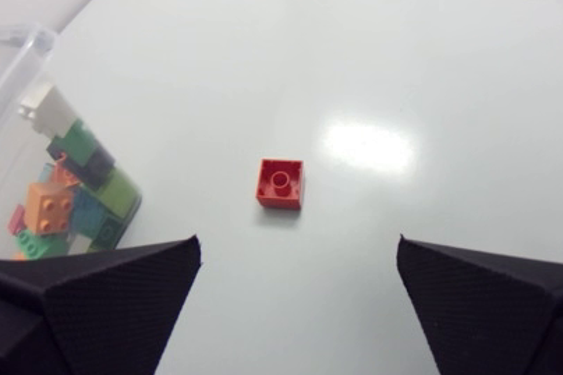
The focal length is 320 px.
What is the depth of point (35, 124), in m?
0.134
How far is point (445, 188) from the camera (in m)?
0.236
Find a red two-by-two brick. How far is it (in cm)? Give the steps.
Location: (278, 193)
Opposite edges: (258, 183), (301, 185)
Size in the image = sqrt((301 - 258)**2 + (185 - 183)**2) = 43 px
Real size ~ 3.3 cm
Depth = focal length * real size / size in the image = 320 * 3.3 / 43 = 24.6 cm
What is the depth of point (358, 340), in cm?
19.2
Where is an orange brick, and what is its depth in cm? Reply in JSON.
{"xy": [49, 197], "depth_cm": 15.9}
